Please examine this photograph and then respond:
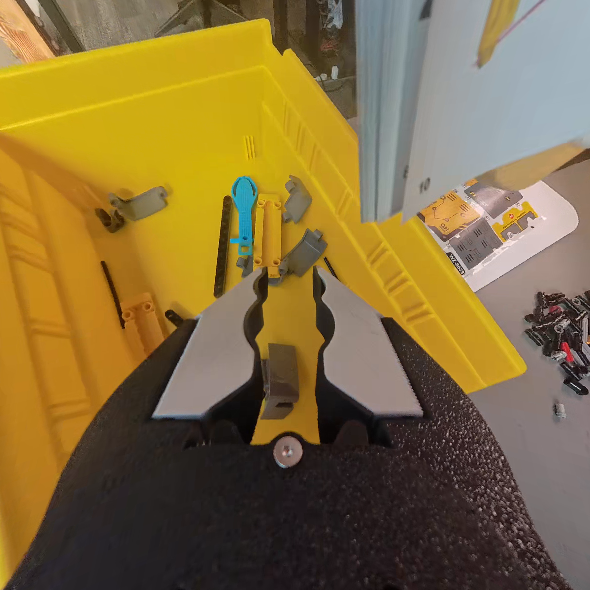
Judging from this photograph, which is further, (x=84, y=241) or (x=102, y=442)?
(x=84, y=241)

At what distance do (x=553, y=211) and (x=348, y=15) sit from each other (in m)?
2.040

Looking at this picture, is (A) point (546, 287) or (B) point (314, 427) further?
(A) point (546, 287)

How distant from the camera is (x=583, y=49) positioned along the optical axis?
56mm

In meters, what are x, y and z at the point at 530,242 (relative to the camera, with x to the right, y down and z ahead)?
(0.242, -0.054, 0.254)

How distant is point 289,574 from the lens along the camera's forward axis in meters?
0.038

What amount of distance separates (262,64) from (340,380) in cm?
25.2

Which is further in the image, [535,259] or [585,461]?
[535,259]

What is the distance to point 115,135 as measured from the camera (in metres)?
0.194

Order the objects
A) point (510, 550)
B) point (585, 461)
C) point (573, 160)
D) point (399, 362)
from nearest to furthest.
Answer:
point (510, 550)
point (399, 362)
point (585, 461)
point (573, 160)

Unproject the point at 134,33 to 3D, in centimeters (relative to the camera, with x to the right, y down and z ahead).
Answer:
(-107.6, -175.2, 165.9)

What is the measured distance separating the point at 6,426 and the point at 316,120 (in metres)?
0.230

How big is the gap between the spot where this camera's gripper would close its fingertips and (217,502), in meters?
0.121

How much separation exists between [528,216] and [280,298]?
0.279 meters

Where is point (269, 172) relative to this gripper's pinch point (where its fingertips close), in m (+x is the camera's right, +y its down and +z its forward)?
(-0.027, -0.116, 0.110)

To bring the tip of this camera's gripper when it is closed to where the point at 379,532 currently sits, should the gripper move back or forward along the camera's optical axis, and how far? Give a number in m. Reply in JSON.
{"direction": "back", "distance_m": 0.111}

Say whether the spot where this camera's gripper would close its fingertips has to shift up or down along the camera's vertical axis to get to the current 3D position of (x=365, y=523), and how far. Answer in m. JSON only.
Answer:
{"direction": "down", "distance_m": 0.054}

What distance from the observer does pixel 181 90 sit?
190 mm

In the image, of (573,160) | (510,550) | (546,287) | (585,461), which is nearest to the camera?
(510,550)

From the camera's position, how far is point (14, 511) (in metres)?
0.090

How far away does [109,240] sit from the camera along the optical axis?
22.5 cm

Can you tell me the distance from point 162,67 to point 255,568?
0.857ft

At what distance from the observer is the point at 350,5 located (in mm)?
1495

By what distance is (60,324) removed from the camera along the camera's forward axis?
0.147 metres

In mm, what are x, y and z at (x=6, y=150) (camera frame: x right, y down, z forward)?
(-196, -99, 169)

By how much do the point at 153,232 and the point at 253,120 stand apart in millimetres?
143

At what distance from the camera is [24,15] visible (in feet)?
4.291
